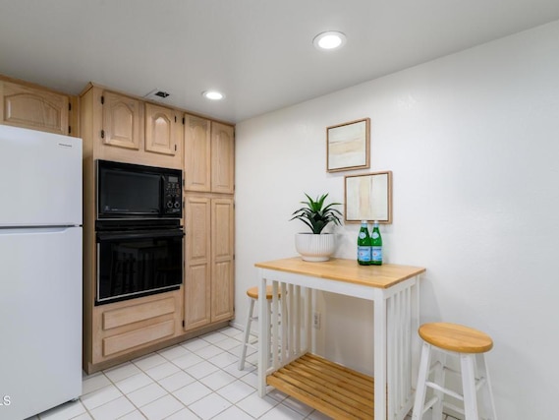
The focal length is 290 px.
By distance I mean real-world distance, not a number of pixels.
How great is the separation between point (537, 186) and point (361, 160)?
3.41ft

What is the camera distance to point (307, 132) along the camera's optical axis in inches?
100

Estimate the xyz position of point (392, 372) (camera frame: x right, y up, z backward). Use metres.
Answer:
(0.60, -0.87, -1.52)

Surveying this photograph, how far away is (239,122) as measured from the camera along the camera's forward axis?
3.17 m

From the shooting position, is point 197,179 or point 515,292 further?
point 197,179

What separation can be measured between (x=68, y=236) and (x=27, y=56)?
116cm

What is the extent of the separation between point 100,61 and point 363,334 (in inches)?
104

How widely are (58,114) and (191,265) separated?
166cm

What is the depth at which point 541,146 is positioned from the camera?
151 cm

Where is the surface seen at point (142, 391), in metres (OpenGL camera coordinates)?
(-0.97, -1.29, -2.05)

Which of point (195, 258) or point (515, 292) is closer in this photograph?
point (515, 292)

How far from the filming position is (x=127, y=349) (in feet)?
7.78

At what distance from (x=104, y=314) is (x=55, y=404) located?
0.59 meters

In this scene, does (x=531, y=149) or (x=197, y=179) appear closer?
(x=531, y=149)

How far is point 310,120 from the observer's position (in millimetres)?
2516

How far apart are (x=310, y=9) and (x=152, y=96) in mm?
1617

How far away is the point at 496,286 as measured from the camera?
162 cm

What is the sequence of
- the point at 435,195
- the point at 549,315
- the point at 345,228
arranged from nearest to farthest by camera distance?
the point at 549,315 < the point at 435,195 < the point at 345,228

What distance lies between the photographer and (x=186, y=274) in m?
2.75

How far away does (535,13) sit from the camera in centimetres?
141

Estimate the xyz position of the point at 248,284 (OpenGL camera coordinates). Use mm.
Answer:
(-333, -795, -3059)

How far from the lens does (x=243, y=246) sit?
311cm

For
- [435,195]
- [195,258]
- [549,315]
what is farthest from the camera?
[195,258]
